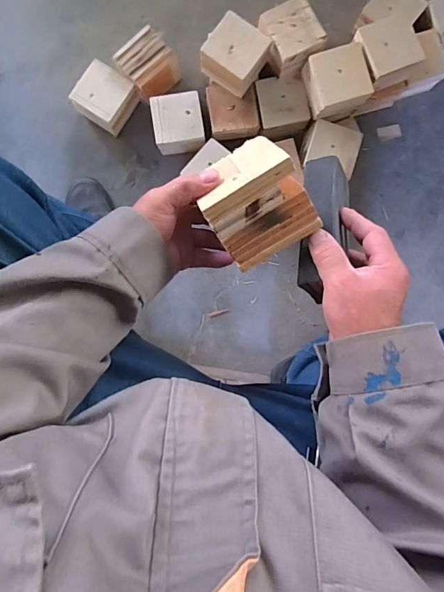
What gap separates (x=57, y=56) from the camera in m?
0.824

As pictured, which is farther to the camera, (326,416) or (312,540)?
(326,416)

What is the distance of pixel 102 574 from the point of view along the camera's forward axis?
0.191 metres

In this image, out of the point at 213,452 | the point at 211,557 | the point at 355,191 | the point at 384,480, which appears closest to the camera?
the point at 211,557

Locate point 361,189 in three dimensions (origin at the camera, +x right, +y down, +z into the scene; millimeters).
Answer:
(287, -220, 809)

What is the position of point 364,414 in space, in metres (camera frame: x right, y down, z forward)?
(0.118, 0.096, 0.344)

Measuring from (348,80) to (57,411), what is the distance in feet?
2.157

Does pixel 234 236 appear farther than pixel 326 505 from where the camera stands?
Yes

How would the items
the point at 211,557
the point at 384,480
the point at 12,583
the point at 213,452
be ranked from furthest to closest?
the point at 384,480
the point at 213,452
the point at 211,557
the point at 12,583

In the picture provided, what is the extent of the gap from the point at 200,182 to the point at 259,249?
83mm

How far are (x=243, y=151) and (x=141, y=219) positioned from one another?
0.423 ft

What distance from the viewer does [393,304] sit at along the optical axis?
14.07 inches

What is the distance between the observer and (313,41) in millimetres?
660

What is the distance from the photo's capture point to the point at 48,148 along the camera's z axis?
822mm

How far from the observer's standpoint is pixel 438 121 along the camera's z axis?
31.87 inches

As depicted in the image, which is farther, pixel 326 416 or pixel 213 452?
pixel 326 416

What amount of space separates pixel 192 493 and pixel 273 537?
0.051m

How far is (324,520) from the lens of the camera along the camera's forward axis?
242 millimetres

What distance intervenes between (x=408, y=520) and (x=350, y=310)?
159 mm

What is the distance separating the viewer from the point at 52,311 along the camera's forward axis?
331 mm

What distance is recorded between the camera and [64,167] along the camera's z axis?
823mm

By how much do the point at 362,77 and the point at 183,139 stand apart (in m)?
0.335

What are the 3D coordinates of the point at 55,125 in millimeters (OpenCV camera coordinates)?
(-350, -358, 815)
